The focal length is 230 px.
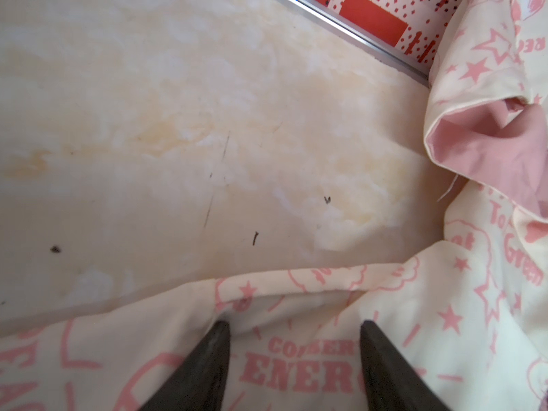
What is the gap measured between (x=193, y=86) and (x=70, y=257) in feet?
0.305

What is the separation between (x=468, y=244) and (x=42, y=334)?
18.2 centimetres

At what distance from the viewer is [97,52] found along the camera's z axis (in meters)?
0.120

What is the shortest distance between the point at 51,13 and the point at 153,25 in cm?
4.3

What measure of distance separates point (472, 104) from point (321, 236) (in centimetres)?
11.6

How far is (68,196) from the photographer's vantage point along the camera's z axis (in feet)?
0.331

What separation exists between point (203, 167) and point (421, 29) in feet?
0.844

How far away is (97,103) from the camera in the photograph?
11.4 centimetres

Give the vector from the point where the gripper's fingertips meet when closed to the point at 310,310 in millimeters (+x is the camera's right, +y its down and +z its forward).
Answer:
(9, -4, 12)

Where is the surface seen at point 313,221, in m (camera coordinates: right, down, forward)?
(0.023, 0.008, 0.127)

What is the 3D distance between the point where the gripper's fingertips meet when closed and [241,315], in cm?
2.3

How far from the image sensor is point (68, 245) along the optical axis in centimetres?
9.6

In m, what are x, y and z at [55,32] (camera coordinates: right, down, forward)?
(-0.103, -0.077, 0.118)

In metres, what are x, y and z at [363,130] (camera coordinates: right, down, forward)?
(0.063, -0.049, 0.156)

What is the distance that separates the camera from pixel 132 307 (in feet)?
0.303

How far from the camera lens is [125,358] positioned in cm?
8.6

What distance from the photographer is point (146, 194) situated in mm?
108

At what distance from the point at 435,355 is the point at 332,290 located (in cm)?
4.6

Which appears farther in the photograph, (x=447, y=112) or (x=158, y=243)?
(x=447, y=112)

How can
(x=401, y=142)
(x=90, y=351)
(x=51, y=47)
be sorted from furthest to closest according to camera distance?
(x=401, y=142) > (x=51, y=47) > (x=90, y=351)

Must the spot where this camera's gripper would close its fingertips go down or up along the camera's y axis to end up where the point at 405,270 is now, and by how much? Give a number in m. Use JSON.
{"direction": "up", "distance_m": 0.021}

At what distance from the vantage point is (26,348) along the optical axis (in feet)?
0.272

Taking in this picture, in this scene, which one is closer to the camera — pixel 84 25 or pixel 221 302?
pixel 221 302

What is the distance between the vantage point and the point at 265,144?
0.132 meters

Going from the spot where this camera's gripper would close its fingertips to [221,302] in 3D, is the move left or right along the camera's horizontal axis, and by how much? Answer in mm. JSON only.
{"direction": "left", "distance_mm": 29}

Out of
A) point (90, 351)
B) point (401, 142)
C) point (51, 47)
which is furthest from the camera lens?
point (401, 142)
